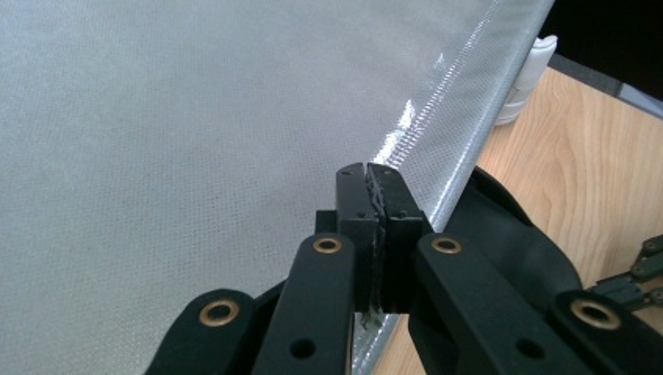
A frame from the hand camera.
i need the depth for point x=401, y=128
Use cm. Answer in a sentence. The estimated depth of point x=401, y=128 from the camera is 13.6cm.
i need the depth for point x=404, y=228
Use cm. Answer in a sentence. The estimated depth of point x=404, y=228 from the camera is 7.9cm.
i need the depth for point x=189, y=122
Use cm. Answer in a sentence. The estimated depth of point x=189, y=122 from the camera is 12.7cm.
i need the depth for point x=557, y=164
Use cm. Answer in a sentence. The estimated depth of point x=557, y=164 from the camera is 37.6cm.
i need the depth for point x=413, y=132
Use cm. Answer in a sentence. The estimated depth of point x=413, y=132 from the camera is 13.4cm.
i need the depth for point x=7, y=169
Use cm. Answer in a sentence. The estimated depth of point x=7, y=169 from the camera is 11.3cm.
